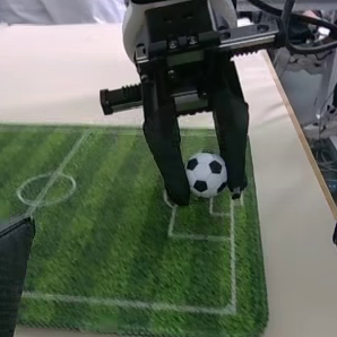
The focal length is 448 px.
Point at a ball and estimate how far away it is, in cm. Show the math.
Position in the image: (207, 175)
Endpoints: (206, 152), (206, 198)
Size in the image = 198 − 152 = 46 px
Real size ≈ 2.4 cm
Depth = focal length × real size / size in the image = 448 × 2.4 / 46 = 23.4 cm
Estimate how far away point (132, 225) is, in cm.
21.9
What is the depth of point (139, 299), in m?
0.175
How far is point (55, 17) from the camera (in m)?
1.128
